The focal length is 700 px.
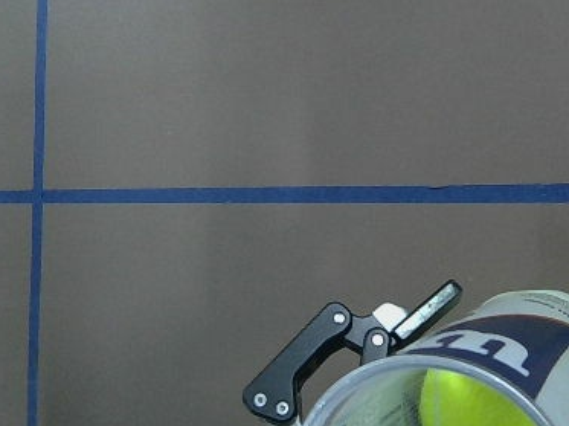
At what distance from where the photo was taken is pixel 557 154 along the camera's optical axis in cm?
36.2

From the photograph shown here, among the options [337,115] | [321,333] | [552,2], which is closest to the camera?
[321,333]

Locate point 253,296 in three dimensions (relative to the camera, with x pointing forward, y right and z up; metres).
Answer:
(0.449, -0.019, -0.053)

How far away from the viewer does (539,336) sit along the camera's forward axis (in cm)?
22.9

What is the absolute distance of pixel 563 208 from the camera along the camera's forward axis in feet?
1.18

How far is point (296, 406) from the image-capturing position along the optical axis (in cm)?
28.9

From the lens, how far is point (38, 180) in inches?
21.17

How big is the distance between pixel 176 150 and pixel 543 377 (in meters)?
0.33

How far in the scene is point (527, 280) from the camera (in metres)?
0.37

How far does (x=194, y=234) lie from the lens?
47.1 centimetres

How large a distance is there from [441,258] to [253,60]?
174 mm

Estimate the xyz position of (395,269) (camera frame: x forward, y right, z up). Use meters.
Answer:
(0.404, 0.064, -0.032)

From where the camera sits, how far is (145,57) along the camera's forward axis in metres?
0.49

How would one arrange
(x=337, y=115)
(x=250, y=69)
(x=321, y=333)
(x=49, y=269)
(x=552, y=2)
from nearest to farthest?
(x=321, y=333) → (x=552, y=2) → (x=337, y=115) → (x=250, y=69) → (x=49, y=269)

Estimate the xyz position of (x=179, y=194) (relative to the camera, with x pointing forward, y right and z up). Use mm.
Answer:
(477, -70, 13)

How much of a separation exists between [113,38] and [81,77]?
3.9 centimetres

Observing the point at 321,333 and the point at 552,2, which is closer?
the point at 321,333

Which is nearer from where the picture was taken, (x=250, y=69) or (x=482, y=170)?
(x=482, y=170)

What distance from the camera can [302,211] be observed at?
43.3 cm

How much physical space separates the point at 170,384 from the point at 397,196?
0.20 m

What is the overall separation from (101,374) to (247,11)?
0.888ft

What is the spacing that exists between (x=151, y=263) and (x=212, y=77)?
0.13 m

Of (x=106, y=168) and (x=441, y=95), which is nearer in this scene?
(x=441, y=95)
